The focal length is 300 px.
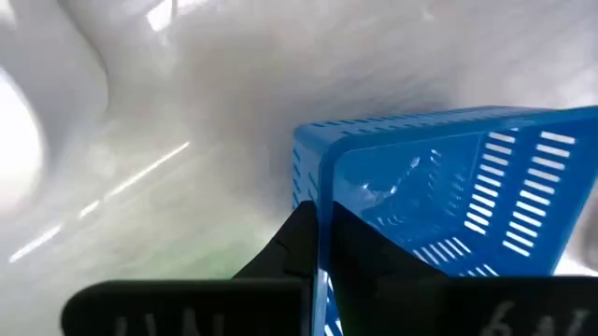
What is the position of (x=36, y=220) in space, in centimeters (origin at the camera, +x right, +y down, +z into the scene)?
(-13.6, 2.7, 15.7)

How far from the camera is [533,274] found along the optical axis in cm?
17.2

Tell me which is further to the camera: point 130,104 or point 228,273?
point 228,273

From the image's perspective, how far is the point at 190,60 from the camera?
0.488 ft

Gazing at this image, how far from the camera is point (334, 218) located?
0.091 m

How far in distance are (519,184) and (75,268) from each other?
0.856ft

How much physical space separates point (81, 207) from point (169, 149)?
56 millimetres

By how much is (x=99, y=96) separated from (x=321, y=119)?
0.113 meters

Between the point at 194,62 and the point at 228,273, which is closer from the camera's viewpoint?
the point at 194,62

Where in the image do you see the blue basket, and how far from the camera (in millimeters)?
[439, 188], 207 millimeters

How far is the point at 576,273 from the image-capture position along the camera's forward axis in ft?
1.020

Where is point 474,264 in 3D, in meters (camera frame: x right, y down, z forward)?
(0.112, 0.061, 0.193)

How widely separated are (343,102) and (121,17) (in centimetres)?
11.7

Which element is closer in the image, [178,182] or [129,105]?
[129,105]

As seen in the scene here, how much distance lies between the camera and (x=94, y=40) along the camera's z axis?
0.136 m

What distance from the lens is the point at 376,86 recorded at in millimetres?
181

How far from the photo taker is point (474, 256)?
19.7 centimetres

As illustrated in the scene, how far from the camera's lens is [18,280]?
166 millimetres
